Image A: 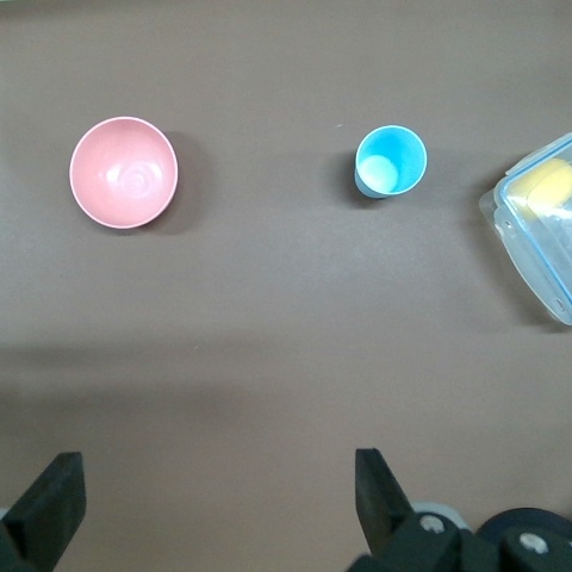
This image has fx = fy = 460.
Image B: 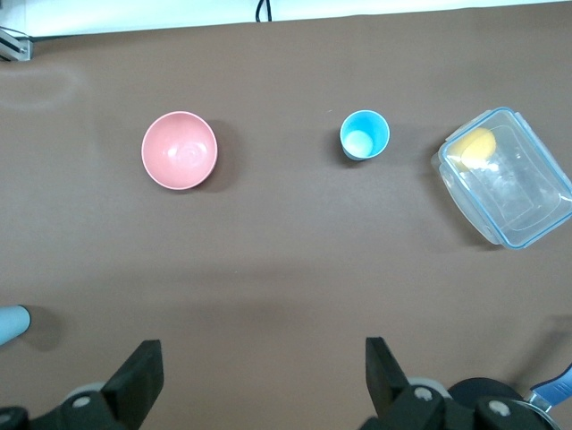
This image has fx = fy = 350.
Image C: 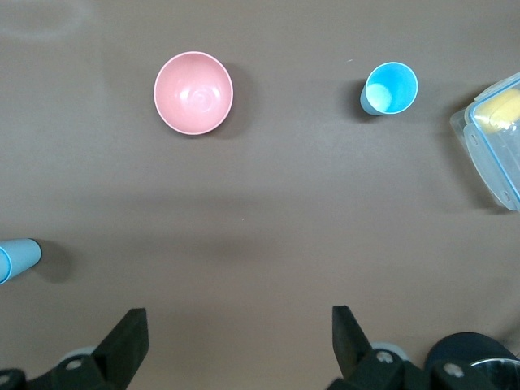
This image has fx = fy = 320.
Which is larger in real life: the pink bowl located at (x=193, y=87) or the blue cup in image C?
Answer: pink bowl
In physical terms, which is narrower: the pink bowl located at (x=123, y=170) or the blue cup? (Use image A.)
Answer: blue cup
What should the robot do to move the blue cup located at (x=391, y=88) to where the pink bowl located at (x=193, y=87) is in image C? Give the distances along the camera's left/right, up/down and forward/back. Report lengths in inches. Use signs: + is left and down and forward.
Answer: [13.4, -0.4, 0.9]
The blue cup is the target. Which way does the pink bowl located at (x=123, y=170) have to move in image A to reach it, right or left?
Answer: right
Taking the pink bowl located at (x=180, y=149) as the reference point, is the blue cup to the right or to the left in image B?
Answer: right
